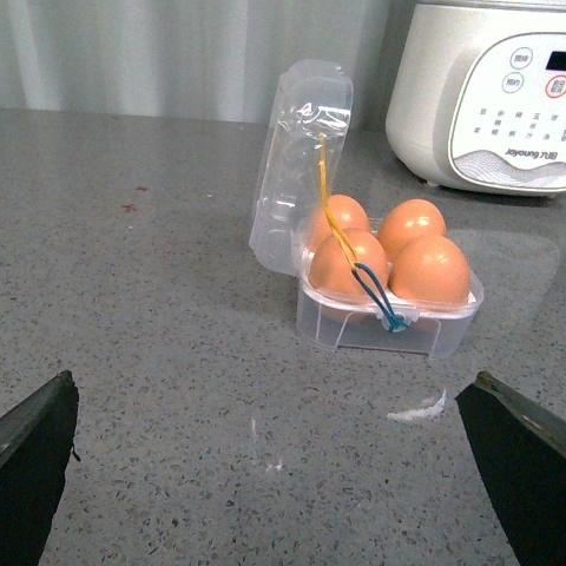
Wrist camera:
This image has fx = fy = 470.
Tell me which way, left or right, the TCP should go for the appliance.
Right.
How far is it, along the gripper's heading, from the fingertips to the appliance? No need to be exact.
Around 14 in.
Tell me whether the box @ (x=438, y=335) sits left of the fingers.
No.
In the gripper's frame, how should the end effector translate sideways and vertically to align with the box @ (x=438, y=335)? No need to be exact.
Right 4 in, down 3 in.
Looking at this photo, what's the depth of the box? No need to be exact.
Around 10 in.
